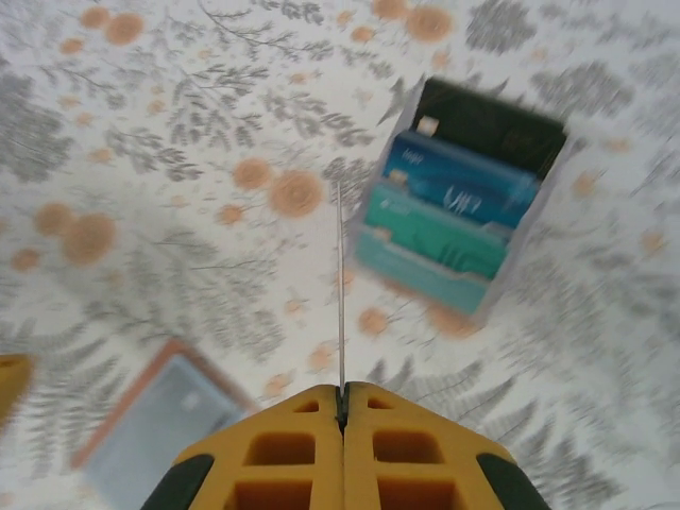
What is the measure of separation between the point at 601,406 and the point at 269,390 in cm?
21.1

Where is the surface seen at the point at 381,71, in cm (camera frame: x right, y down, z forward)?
(3.5, -15.5, 35.5)

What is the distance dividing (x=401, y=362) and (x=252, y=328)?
107mm

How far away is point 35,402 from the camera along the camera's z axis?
0.300 meters

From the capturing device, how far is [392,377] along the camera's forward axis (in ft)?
0.906

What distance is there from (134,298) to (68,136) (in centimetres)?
17.5

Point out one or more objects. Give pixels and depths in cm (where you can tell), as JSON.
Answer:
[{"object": "card tray", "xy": [466, 208], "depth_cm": 26.0}, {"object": "thin card", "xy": [340, 286]}]

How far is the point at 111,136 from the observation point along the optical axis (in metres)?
0.368

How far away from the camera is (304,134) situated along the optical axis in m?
0.344

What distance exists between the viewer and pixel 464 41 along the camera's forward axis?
35.4 centimetres

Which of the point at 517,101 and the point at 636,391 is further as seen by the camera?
the point at 517,101

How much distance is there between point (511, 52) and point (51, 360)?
1.429 ft

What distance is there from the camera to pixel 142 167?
0.354m

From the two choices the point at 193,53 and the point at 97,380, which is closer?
the point at 97,380

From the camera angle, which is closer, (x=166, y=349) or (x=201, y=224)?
(x=166, y=349)

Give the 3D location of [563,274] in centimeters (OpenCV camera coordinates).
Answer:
(15.1, 1.4, 28.3)

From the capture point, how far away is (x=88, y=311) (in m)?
0.318

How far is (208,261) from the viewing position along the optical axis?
1.045ft
